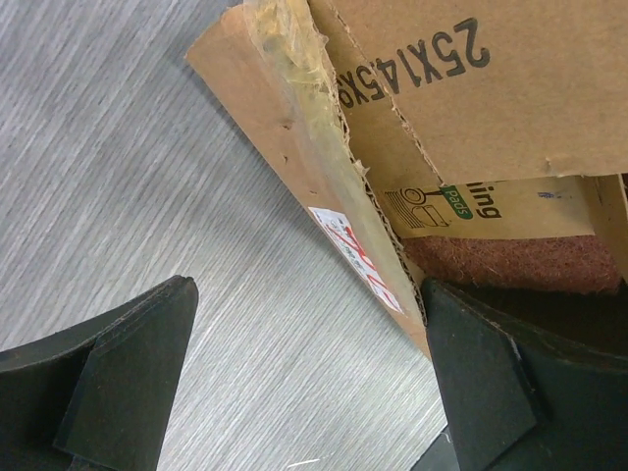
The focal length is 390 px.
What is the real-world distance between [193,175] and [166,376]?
0.109m

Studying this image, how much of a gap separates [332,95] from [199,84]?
0.104 meters

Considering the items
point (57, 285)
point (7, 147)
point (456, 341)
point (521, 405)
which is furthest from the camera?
point (57, 285)

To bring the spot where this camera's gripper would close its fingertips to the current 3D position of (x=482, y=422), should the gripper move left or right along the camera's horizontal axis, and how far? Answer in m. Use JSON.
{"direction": "right", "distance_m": 0.045}

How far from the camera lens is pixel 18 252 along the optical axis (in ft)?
0.597

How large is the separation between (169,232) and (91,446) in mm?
134

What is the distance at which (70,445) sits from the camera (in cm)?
7.2

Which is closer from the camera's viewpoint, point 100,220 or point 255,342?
point 100,220

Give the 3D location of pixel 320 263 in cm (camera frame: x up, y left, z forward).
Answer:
(-1.6, -0.3, 23.6)

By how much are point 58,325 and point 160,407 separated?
121mm

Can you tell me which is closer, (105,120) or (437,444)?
(105,120)

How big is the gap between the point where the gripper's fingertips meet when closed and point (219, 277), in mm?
86

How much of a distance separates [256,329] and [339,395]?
87mm

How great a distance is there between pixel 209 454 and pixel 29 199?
19.1cm

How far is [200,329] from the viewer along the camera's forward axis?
22.5 cm

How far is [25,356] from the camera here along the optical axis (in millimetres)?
72

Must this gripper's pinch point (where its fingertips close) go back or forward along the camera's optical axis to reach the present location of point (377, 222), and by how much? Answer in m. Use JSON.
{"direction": "back", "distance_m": 0.020}

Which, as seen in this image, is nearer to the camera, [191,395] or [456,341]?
[456,341]

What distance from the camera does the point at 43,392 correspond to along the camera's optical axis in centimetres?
6.5

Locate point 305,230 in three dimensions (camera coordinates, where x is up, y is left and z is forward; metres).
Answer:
(0.004, 0.005, 0.226)

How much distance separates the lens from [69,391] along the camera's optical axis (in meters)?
0.072

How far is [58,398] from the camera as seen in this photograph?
6.8 centimetres

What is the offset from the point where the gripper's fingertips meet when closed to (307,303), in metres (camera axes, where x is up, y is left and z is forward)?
(-0.023, 0.001, 0.093)

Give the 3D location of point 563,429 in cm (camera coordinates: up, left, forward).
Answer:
(-3.3, -4.3, 6.6)

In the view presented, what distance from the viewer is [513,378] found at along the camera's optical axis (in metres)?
0.081

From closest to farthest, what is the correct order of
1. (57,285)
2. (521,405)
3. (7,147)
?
1. (521,405)
2. (7,147)
3. (57,285)

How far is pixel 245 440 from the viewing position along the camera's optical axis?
0.261 metres
